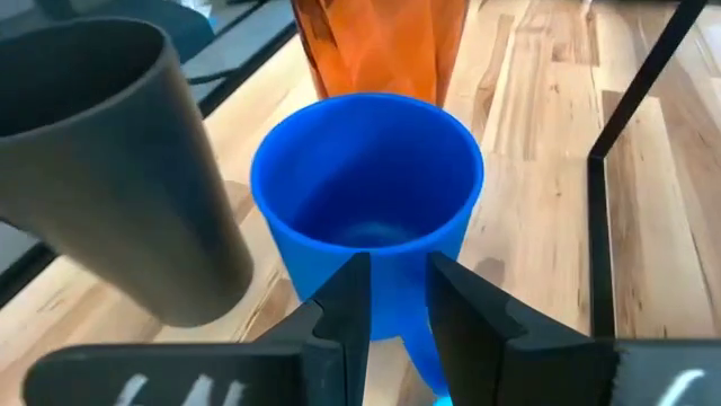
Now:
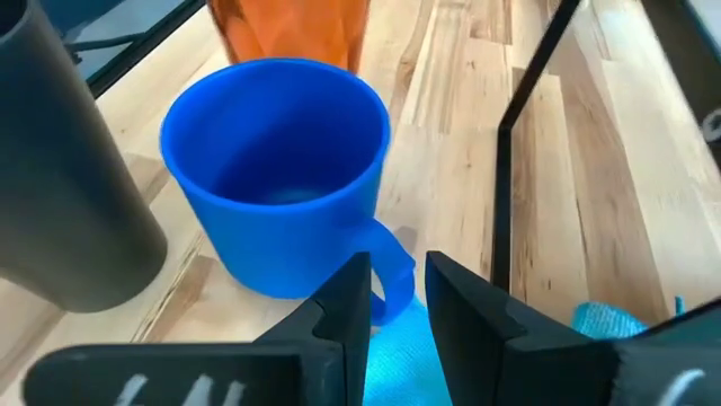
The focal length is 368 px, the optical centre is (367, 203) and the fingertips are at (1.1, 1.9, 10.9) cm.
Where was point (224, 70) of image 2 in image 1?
[312, 106]
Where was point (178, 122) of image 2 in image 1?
[267, 158]
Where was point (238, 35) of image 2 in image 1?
[329, 68]
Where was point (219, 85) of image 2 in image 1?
[306, 121]
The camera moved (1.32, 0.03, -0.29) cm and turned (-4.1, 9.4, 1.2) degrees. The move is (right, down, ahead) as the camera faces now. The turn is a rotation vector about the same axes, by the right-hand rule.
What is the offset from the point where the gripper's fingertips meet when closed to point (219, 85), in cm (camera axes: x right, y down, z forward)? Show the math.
Match in image 1: (306, 121)
Lens distortion: small, but the shift is too small to rely on once the turn is undone
Estimated depth ≈ 15.9 cm
Right of the camera = (x − centre x) × depth / focal length = (219 − 367) × 15.9 / 368 = -6.4 cm
Down from the camera = (y − centre y) × depth / focal length = (85 − 203) × 15.9 / 368 = -5.1 cm
From the fingertips = (right, down, depth) − fingertips = (-6.4, -5.1, 15.9) − (1.1, 1.9, 10.9) = (-7.5, -7.0, 5.0) cm
If I closed now, would that point be between the fingertips? no
